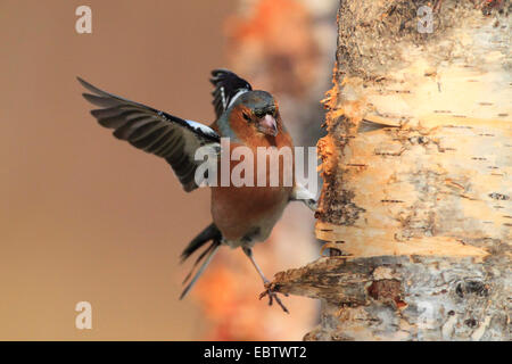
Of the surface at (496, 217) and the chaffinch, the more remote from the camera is the chaffinch.
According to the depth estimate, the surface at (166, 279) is 30.9 in from the camera.
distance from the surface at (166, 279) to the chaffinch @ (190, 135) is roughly 10.1 in
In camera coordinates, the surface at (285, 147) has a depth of 22.2 in.
